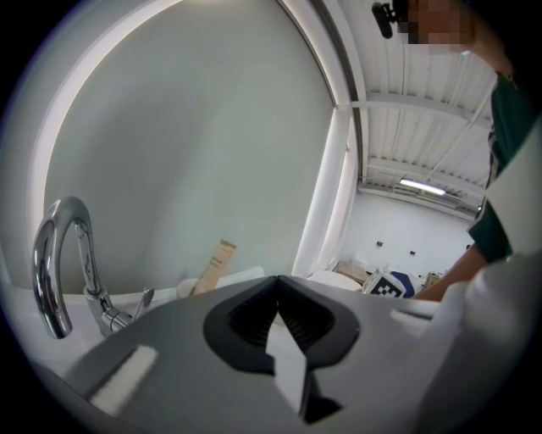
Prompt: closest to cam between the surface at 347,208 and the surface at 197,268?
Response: surface at 197,268

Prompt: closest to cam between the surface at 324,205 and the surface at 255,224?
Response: surface at 255,224

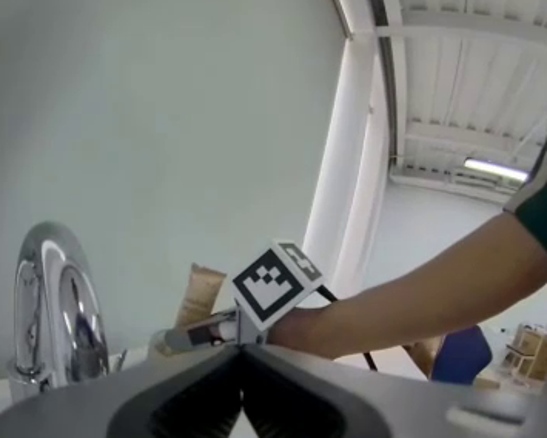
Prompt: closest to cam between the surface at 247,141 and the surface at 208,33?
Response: surface at 208,33

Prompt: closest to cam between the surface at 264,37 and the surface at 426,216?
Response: surface at 264,37

